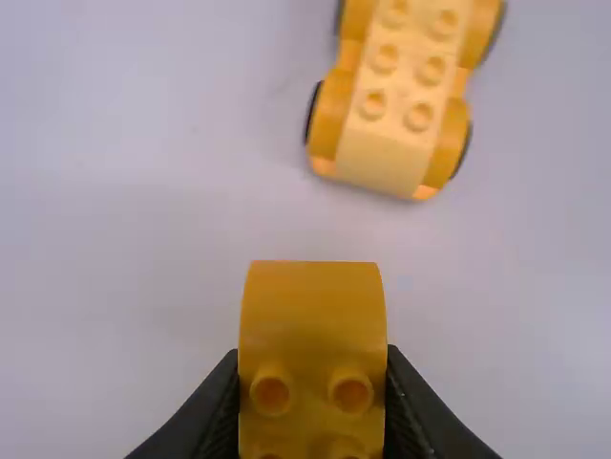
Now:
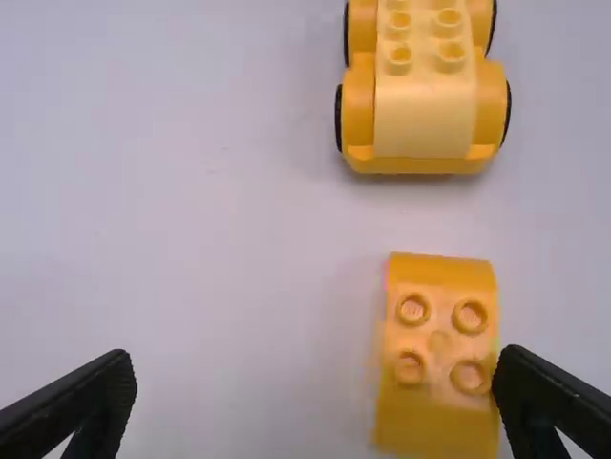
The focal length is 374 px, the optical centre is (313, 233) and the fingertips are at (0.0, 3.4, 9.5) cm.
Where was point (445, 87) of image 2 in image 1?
[406, 145]
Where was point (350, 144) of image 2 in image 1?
[313, 154]
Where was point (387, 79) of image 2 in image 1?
[357, 120]
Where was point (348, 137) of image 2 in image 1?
[313, 144]
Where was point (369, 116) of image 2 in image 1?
[336, 133]
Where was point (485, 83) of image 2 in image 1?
[445, 133]
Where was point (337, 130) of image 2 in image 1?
[306, 127]
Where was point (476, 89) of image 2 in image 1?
[434, 147]
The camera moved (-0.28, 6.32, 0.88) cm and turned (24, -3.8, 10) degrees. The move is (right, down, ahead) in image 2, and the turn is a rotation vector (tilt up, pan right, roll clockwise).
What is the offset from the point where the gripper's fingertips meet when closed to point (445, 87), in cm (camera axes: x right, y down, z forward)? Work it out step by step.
In image 1: (406, 145)
Lens distortion: small
Corrected for the turn = (406, 145) rotated by (-24, 3.8, -10) degrees = (428, 286)
Shift in y = 286 - 87 = 199 px
Pixels from centre = 286 - 233 = 53 px
Depth = (focal length * move down - pixels from centre * move ahead) / shift = (374 * 6.32 - 53 * 0.88) / 199 = (2363.68 - 46.64) / 199 = 2317.04 / 199 = 11.6 cm
Right of the camera = (x - centre x) * depth / focal length = (445 - 313) * 11.6 / 374 = 4.1 cm
Down from the camera = (y - centre y) * depth / focal length = (87 - 233) * 11.6 / 374 = -4.5 cm
Offset = (right, down, depth) - fingertips = (4.1, -4.5, 11.6) - (0.0, 3.4, 9.5) = (4.1, -7.9, 2.1) cm
Between the fingers? no
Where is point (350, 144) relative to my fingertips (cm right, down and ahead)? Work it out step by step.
In image 1: (313, 154)
Lens distortion: small
Corrected for the turn = (313, 154) rotated by (-24, 3.8, -10) degrees = (338, 311)
Shift in y = 311 - 144 = 167 px
Pixels from centre = 311 - 233 = 78 px
Depth = (focal length * move down - pixels from centre * move ahead) / shift = (374 * 6.32 - 78 * 0.88) / 167 = (2363.68 - 68.64) / 167 = 2295.04 / 167 = 13.7 cm
Right of the camera = (x - centre x) * depth / focal length = (350 - 313) * 13.7 / 374 = 1.4 cm
Down from the camera = (y - centre y) * depth / focal length = (144 - 233) * 13.7 / 374 = -3.3 cm
Offset = (right, down, depth) - fingertips = (1.4, -3.3, 13.7) - (0.0, 3.4, 9.5) = (1.4, -6.7, 4.2) cm
Between the fingers? no
